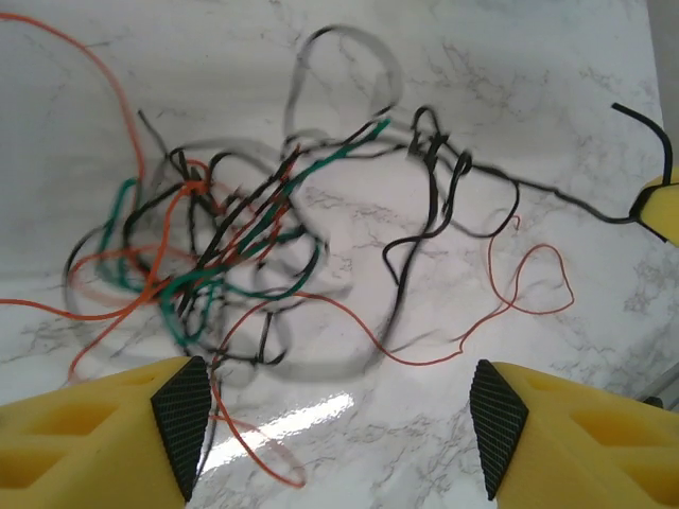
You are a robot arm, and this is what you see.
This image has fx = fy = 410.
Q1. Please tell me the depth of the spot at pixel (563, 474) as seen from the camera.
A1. It's roughly 0.061 meters from the lens.

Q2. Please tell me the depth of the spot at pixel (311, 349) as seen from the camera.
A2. It's roughly 0.245 meters from the lens.

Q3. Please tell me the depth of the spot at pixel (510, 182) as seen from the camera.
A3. It's roughly 0.359 meters from the lens.

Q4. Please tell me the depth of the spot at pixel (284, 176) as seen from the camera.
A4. It's roughly 0.243 meters from the lens.

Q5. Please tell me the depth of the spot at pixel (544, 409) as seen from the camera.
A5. It's roughly 0.070 meters from the lens.

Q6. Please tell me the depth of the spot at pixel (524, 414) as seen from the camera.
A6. It's roughly 0.073 meters from the lens.

